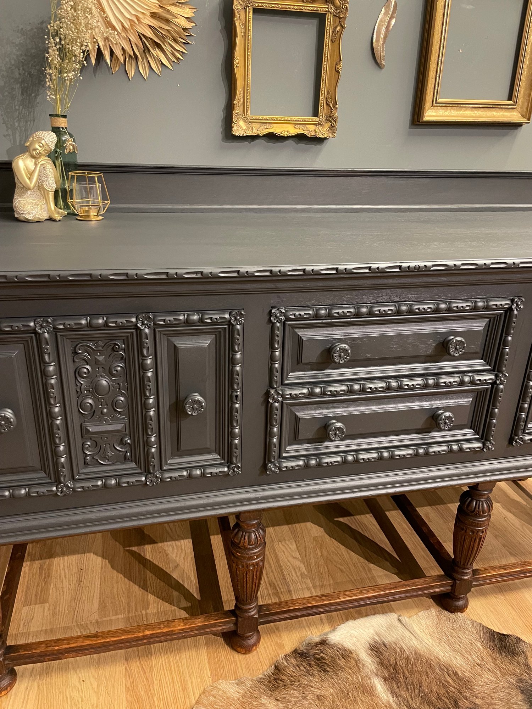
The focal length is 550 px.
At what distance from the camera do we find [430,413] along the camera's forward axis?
1317mm

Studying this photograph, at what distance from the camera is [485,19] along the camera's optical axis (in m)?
1.64

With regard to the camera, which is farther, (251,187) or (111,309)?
(251,187)

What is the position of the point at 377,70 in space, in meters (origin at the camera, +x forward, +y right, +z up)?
(1.62, 0.33, 0.84)

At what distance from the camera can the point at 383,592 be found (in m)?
1.51

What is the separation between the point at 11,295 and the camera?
955 mm

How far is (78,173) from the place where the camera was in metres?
1.40

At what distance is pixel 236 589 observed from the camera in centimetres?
140

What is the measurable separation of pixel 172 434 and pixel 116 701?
2.43 ft

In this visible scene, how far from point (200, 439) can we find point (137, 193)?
0.78 m

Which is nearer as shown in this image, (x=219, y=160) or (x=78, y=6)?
(x=78, y=6)

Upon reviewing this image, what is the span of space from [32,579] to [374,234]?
1463mm

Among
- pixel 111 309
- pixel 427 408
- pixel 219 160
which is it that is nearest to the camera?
pixel 111 309

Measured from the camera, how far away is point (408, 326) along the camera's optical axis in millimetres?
1211

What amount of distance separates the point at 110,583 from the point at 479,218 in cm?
161

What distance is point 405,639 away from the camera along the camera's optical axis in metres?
1.53

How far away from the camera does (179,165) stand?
1.57 meters

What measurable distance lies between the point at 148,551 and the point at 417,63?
1764 millimetres

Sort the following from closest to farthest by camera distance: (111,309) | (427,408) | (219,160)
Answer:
(111,309) < (427,408) < (219,160)

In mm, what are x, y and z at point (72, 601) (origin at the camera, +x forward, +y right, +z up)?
(1636, -578, -737)

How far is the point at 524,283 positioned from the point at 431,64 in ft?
2.64

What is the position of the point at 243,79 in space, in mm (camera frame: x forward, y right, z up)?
(1521, -63, 766)

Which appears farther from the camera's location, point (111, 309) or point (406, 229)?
point (406, 229)
